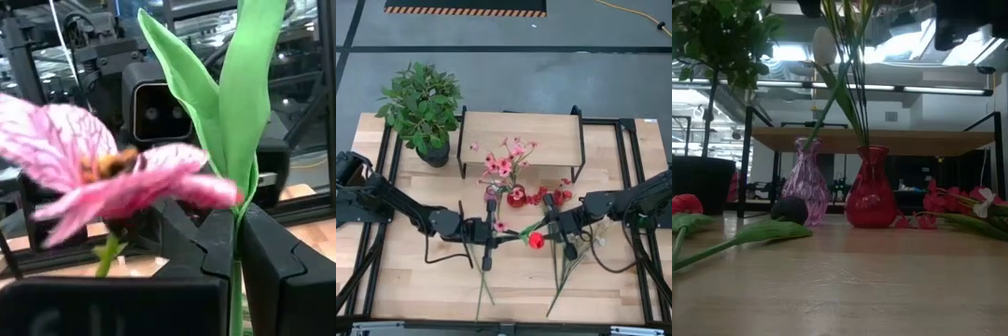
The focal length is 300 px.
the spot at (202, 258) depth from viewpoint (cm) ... 7
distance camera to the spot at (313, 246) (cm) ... 46
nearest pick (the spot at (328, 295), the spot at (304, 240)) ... spot at (328, 295)
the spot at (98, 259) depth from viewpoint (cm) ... 59
